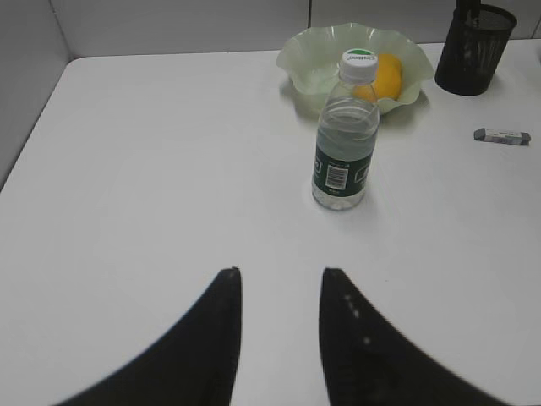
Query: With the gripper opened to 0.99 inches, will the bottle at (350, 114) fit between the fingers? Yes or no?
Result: no
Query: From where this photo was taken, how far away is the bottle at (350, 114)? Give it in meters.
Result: Estimated at 0.380 meters.
